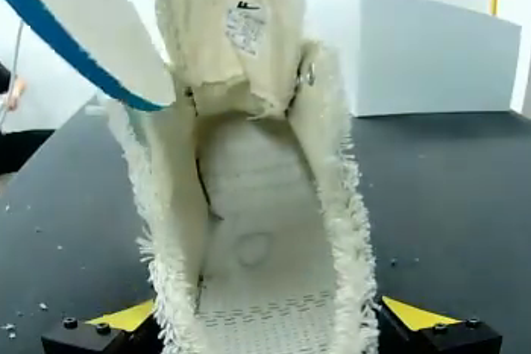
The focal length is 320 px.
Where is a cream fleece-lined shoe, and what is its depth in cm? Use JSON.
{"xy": [298, 328], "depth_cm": 10.3}
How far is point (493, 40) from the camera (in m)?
0.322
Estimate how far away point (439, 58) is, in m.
0.323
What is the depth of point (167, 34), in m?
0.151
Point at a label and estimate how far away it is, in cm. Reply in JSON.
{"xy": [248, 17], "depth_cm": 15.0}
